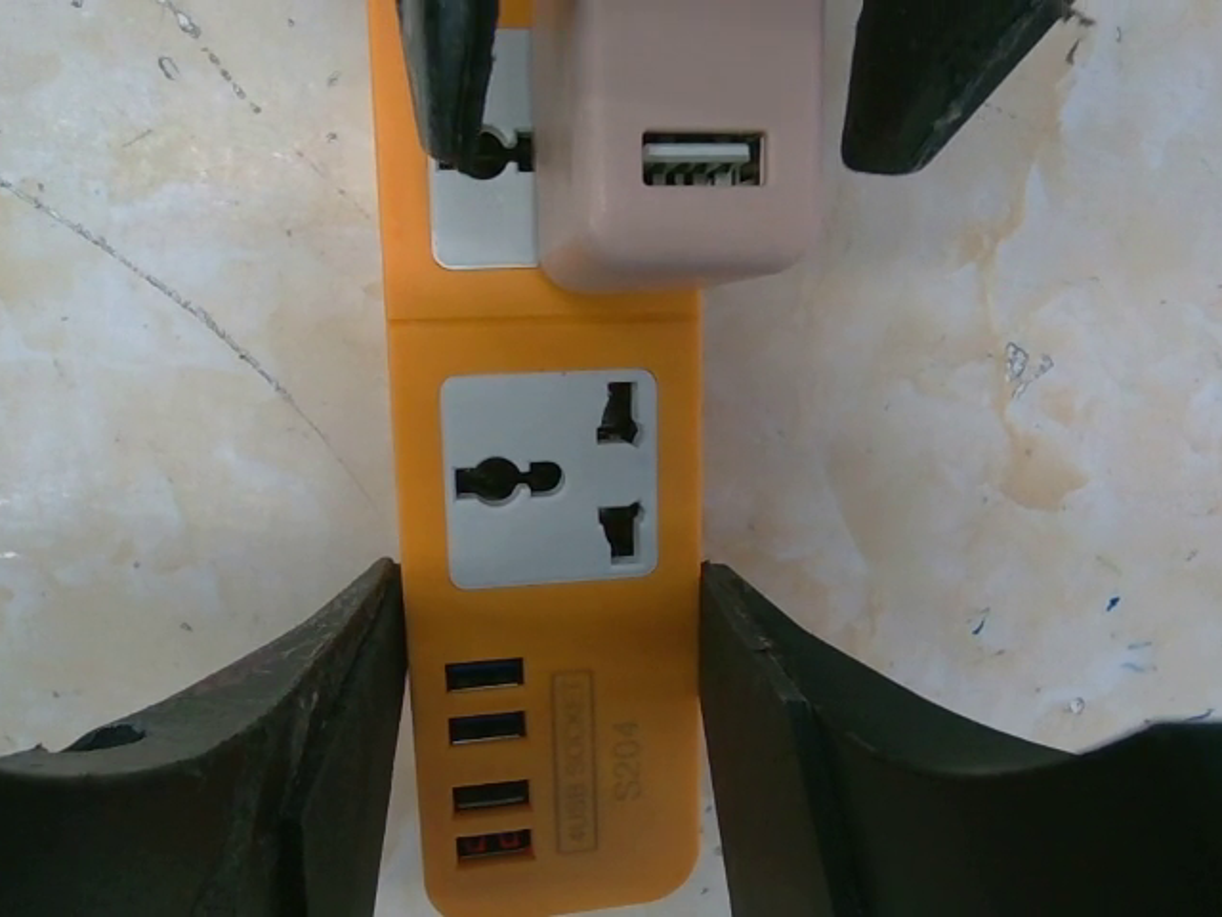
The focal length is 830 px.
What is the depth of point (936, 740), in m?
0.071
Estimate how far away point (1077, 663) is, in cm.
19.0
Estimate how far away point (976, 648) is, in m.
0.185
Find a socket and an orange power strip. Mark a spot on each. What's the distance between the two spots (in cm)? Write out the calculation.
Socket: pixel (545, 430), depth: about 12.8 cm
Orange power strip: pixel (550, 654), depth: about 13.4 cm
Difference across the image: about 3.6 cm
Depth difference = 13.4 - 12.8 = 0.6 cm
Straight-line distance = sqrt(difference across the image^2 + depth difference^2) = sqrt(3.6^2 + 0.6^2) = 3.6 cm
